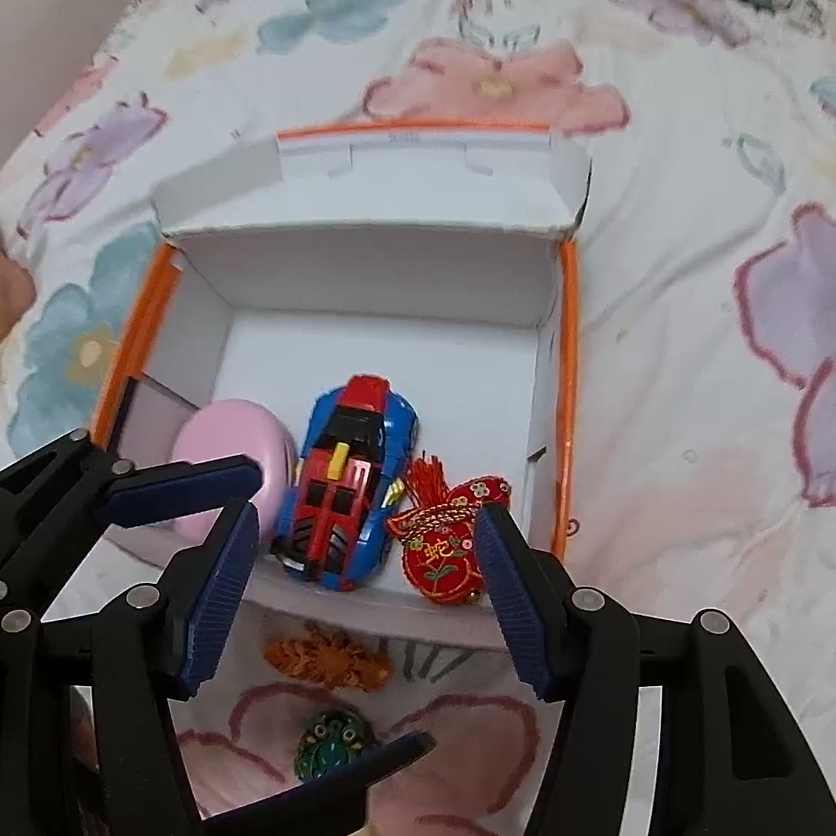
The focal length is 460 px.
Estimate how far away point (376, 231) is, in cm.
21.2
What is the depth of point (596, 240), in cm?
26.3
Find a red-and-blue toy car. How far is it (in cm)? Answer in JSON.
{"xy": [361, 431], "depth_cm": 23.1}
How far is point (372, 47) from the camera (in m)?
0.43
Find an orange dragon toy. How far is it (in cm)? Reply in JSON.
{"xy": [332, 662], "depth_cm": 20.6}
